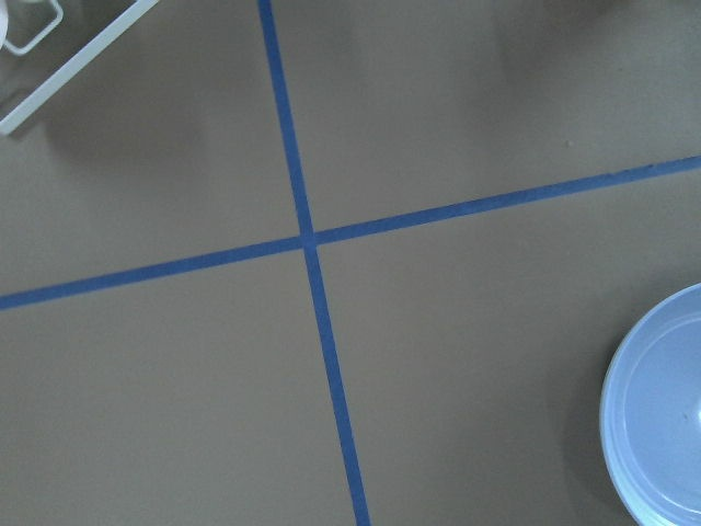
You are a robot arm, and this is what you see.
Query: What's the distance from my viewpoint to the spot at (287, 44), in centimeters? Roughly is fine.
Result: The spot at (287, 44) sits about 38 centimeters away.
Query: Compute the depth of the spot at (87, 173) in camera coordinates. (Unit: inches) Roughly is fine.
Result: The depth is 15 inches.
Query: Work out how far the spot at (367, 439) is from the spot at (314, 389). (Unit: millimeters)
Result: It's about 52 millimeters.
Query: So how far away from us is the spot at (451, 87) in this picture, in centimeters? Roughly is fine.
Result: Somewhere near 38 centimeters.
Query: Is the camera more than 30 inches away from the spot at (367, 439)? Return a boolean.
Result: False
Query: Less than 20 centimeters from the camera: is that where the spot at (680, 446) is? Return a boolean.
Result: False
